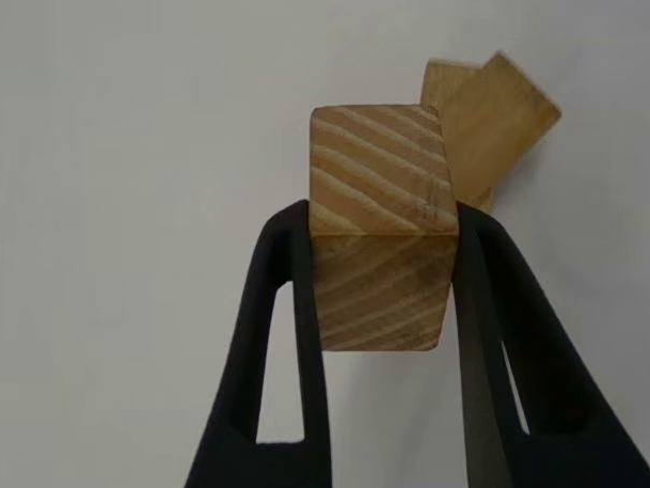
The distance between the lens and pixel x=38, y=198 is 28.2 centimeters.
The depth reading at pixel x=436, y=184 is 12.0 centimeters.
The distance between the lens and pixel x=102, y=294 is 28.1 centimeters.
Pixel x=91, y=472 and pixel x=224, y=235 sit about 11.4 centimeters from each other.
